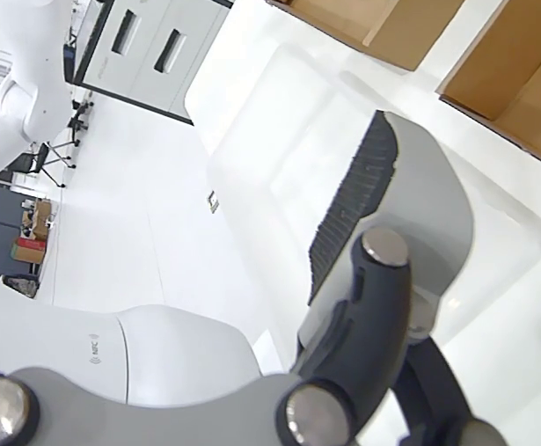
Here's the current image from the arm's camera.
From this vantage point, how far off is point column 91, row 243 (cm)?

Somewhere near 388.8 cm.

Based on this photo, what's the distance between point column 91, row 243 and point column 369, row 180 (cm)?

About 417.9 cm, straight-line.

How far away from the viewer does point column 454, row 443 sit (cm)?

Around 8.1 cm.

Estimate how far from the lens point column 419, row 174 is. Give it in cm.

The depth is 9.0 cm.

